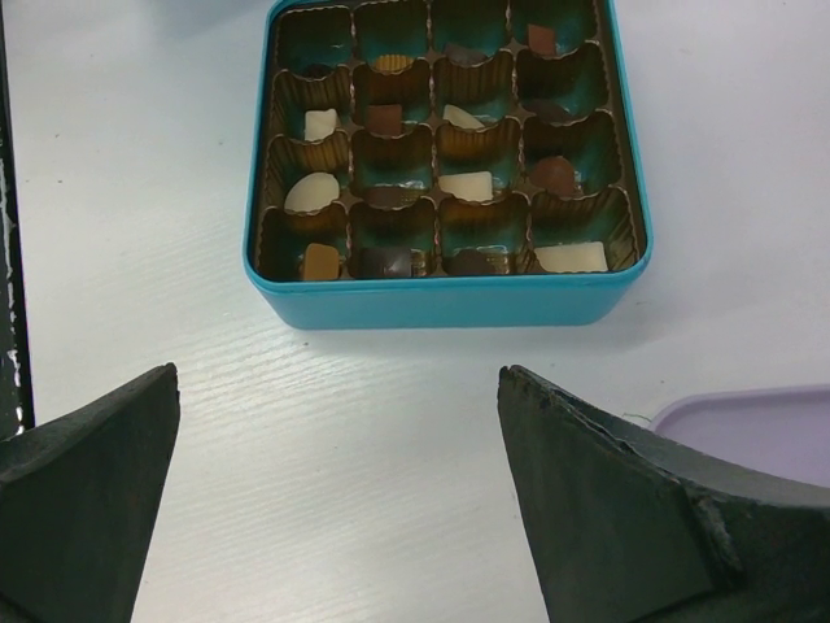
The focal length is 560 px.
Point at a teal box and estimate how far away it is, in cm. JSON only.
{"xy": [472, 87], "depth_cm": 31.0}
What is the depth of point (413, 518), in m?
0.266
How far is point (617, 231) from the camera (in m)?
0.261
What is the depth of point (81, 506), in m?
0.093
